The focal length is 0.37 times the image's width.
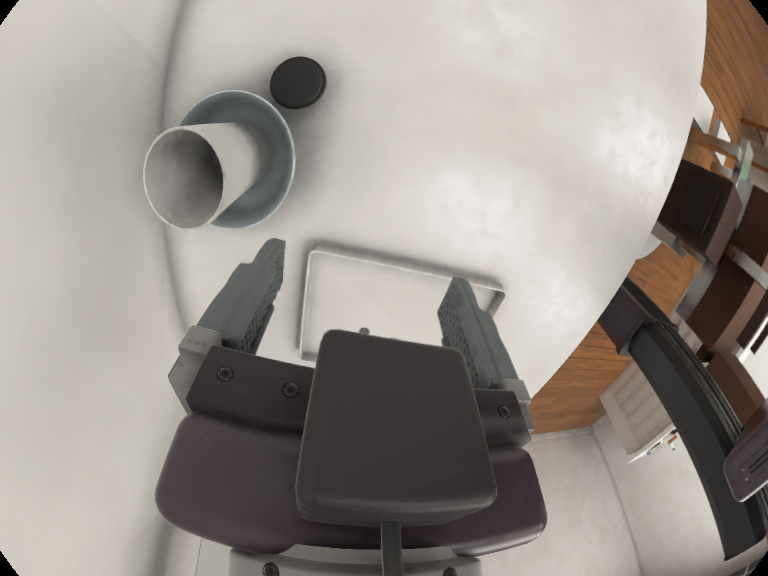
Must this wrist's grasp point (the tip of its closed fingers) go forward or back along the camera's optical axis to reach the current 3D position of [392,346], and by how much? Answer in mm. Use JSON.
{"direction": "back", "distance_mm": 103}

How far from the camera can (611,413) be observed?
7.030ft

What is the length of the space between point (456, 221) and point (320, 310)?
0.648 ft

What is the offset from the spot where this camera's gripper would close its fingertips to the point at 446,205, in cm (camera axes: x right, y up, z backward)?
(7.5, 8.1, -12.2)

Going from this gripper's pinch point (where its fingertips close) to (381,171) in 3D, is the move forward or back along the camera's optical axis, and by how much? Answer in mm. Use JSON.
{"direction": "forward", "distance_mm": 100}

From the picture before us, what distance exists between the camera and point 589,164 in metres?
0.24

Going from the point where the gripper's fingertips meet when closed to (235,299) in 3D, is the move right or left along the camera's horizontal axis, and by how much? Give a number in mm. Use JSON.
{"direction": "left", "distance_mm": 46}

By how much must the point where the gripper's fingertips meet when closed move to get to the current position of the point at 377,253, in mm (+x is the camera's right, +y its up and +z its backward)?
(3, 33, -152)

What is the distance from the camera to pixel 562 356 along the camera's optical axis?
439 mm

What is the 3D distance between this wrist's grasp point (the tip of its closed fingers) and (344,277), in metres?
0.17

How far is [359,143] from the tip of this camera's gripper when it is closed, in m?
0.16

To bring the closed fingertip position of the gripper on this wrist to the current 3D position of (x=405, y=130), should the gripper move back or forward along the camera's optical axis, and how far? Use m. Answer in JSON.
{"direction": "forward", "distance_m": 0.077}

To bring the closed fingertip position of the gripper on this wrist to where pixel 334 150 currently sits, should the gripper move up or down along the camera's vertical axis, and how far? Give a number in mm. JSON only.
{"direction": "up", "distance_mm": 126}

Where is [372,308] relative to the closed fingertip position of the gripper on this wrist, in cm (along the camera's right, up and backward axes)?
(-0.5, -3.1, -19.3)

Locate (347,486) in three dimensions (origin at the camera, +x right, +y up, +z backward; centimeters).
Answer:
(-0.5, -2.7, -3.1)

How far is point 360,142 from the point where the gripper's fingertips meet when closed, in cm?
15.6

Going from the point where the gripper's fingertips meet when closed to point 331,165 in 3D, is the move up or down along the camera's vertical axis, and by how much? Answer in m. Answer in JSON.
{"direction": "up", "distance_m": 0.114}

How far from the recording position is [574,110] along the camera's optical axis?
0.21 meters

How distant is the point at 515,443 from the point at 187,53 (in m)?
0.38

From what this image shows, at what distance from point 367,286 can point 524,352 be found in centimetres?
29.2
